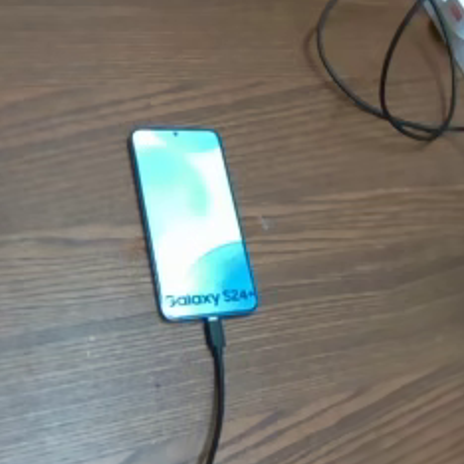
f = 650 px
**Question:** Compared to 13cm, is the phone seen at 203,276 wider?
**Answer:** no

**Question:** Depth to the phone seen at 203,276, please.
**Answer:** 476mm

